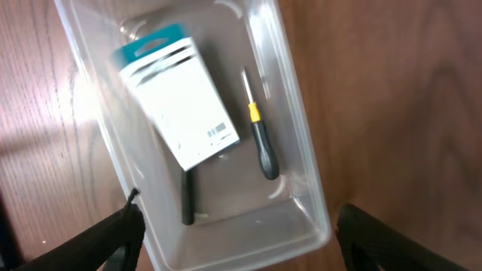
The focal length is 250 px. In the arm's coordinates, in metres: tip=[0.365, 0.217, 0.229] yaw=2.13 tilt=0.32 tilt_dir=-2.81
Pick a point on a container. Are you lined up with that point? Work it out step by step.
Container: pixel (261, 224)
Where the gripper would land: (227, 143)
Gap right in the picture: about 0.048 m
Gap up in the picture: about -0.118 m
Picture right, in the arm's axes = (cos(yaw), sin(yaw)) = (cos(2.13), sin(2.13)) = (-0.531, 0.848)
Picture up, in the arm's axes = (-sin(yaw), cos(yaw)) = (-0.848, -0.531)
Move = gap right * picture right + gap up * picture up = 0.048 * (-0.531, 0.848) + (-0.118) * (-0.848, -0.531) = (0.075, 0.103) m
Goal = tip + move = (0.365, 0.217) + (0.075, 0.103) = (0.440, 0.320) m
Length of the move = sqrt(0.075^2 + 0.103^2) = 0.127 m
Lined up (within 0.02 m)? 0.127 >= 0.02, so no
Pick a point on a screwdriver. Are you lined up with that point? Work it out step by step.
Screwdriver: pixel (266, 155)
Where the gripper would land: (227, 143)
Gap right in the picture: about 0.053 m
Gap up in the picture: about -0.020 m
Picture right, in the arm's axes = (cos(yaw), sin(yaw)) = (cos(2.13), sin(2.13)) = (-0.531, 0.848)
Picture up, in the arm's axes = (-sin(yaw), cos(yaw)) = (-0.848, -0.531)
Move = gap right * picture right + gap up * picture up = 0.053 * (-0.531, 0.848) + (-0.020) * (-0.848, -0.531) = (-0.011, 0.056) m
Goal = tip + move = (0.365, 0.217) + (-0.011, 0.056) = (0.354, 0.273) m
Length of the move = sqrt((-0.011)^2 + 0.056^2) = 0.057 m
Lined up (within 0.02 m)? 0.057 >= 0.02, so no
